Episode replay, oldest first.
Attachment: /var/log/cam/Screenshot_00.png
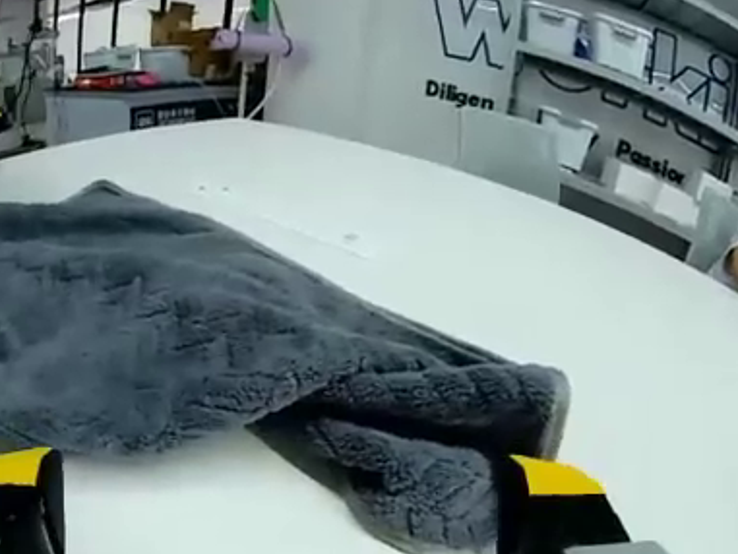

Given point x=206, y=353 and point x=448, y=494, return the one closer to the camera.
Of point x=448, y=494 and point x=206, y=353, the one nearer the lens is point x=448, y=494.
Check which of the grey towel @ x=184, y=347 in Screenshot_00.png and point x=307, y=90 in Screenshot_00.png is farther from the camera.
When the grey towel @ x=184, y=347 in Screenshot_00.png and point x=307, y=90 in Screenshot_00.png are compared by camera distance, the farther is point x=307, y=90 in Screenshot_00.png.
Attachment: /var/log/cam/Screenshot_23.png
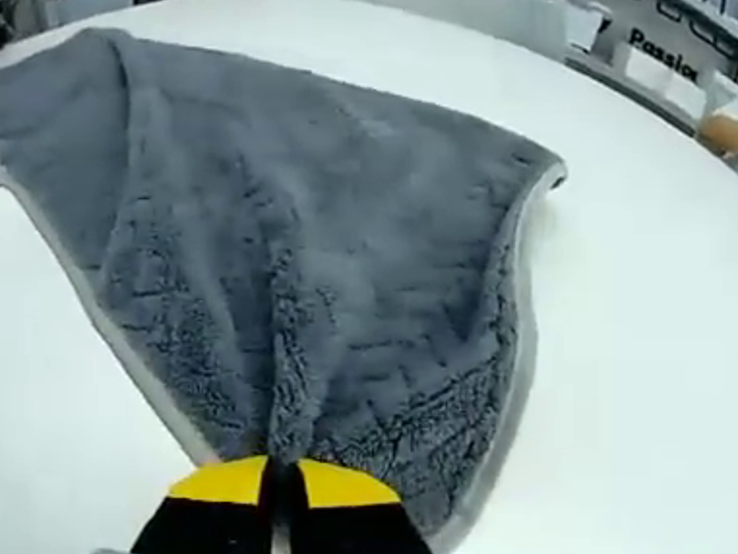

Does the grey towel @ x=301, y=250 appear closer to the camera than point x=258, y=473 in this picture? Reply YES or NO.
NO
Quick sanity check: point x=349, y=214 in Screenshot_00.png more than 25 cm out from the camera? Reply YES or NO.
YES
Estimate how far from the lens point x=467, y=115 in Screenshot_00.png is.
Relative to the camera, point x=467, y=115 in Screenshot_00.png sits at a depth of 139.5 cm.
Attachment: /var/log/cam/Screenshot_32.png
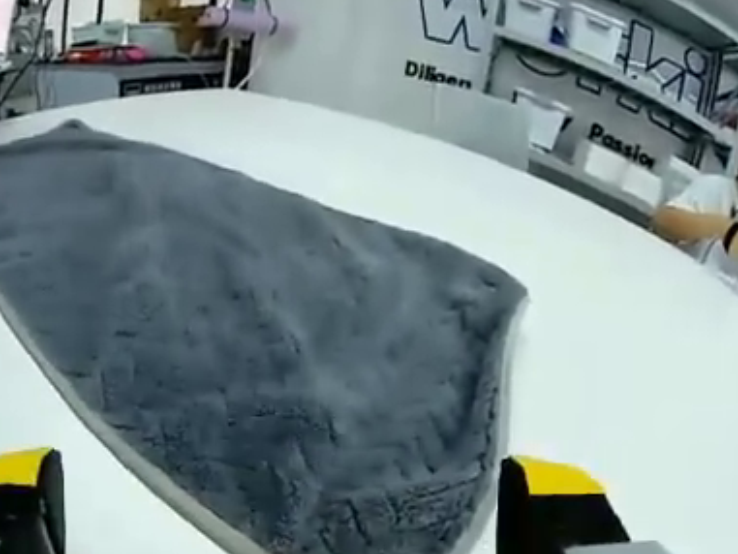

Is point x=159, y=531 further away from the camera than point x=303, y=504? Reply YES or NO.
NO
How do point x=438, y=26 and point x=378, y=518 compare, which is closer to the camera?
Between point x=438, y=26 and point x=378, y=518, the one closer to the camera is point x=378, y=518.
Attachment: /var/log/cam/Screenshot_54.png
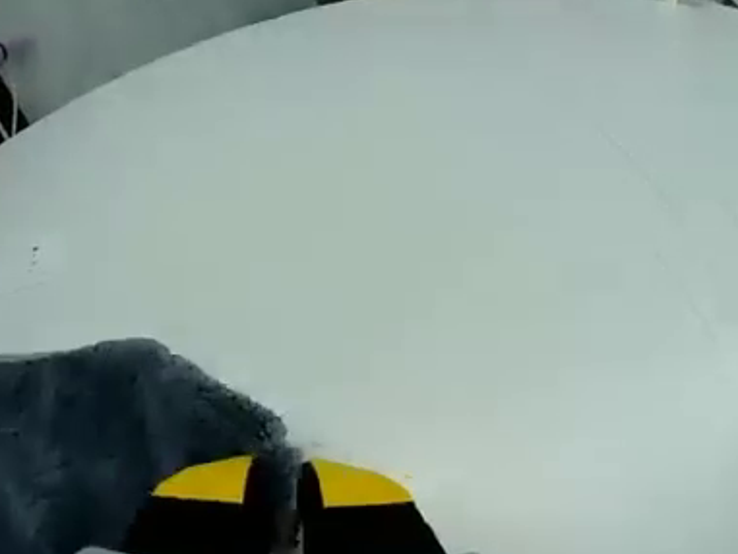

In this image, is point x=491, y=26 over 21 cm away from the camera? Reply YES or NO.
YES
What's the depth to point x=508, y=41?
Point x=508, y=41 appears at a camera distance of 35.4 cm.
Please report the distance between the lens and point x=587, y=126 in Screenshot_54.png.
The camera's distance to point x=587, y=126 in Screenshot_54.png comes out to 24.3 cm.
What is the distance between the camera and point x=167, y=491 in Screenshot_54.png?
The estimated depth of point x=167, y=491 in Screenshot_54.png from the camera is 7.6 cm.
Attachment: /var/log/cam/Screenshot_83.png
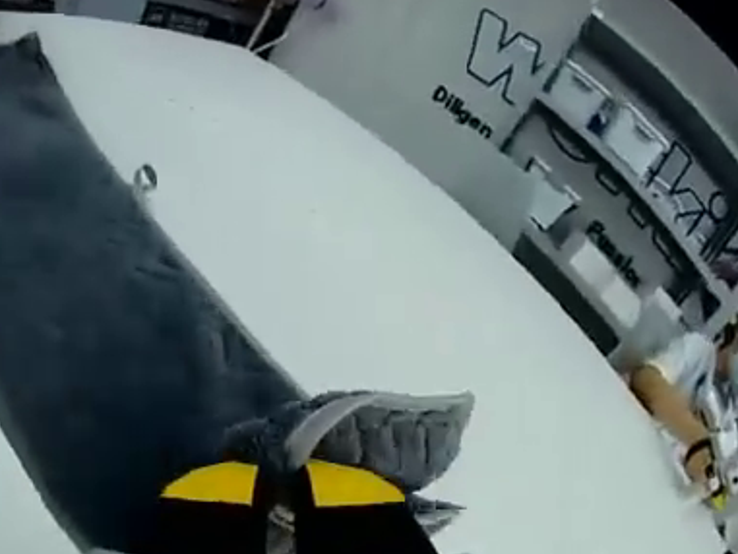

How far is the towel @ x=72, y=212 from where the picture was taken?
Relative to the camera, the towel @ x=72, y=212 sits at a depth of 23.2 cm.
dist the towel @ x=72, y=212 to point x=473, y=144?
Going straight from the towel @ x=72, y=212 to point x=473, y=144 covers 141.2 cm.
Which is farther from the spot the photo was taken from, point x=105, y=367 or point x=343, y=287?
Seen from the camera, of point x=105, y=367 and point x=343, y=287 the further one is point x=343, y=287.
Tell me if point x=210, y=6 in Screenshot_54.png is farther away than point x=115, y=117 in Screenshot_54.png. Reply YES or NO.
YES
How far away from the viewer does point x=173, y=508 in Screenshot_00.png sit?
Point x=173, y=508 in Screenshot_00.png has a depth from the camera of 15.5 cm.
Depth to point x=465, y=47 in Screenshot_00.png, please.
From where the picture was taken, point x=465, y=47 in Screenshot_00.png is about 217.2 cm away.
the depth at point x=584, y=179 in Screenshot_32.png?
The camera is separated from point x=584, y=179 in Screenshot_32.png by 184.6 cm.
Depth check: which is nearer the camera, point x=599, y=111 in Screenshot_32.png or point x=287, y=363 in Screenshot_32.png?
Comparing point x=599, y=111 in Screenshot_32.png with point x=287, y=363 in Screenshot_32.png, the nearer to the camera is point x=287, y=363 in Screenshot_32.png.
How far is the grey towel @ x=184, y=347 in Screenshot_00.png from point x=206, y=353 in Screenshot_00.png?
Measured point to point, the grey towel @ x=184, y=347 in Screenshot_00.png and point x=206, y=353 in Screenshot_00.png are 1.6 cm apart.
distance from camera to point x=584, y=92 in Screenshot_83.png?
From the lens, point x=584, y=92 in Screenshot_83.png is about 165.5 cm away.
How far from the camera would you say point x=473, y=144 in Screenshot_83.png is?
From the lens, point x=473, y=144 in Screenshot_83.png is about 142.8 cm away.
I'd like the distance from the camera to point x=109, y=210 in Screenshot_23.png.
The z-distance from the camera to point x=109, y=210 in Screenshot_23.png is 18.6 cm.
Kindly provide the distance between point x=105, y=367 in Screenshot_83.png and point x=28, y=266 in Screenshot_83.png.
The estimated distance from point x=28, y=266 in Screenshot_83.png to point x=105, y=367 in Screenshot_83.png is 8.5 cm.
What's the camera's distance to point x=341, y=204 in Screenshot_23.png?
The camera is separated from point x=341, y=204 in Screenshot_23.png by 21.6 cm.
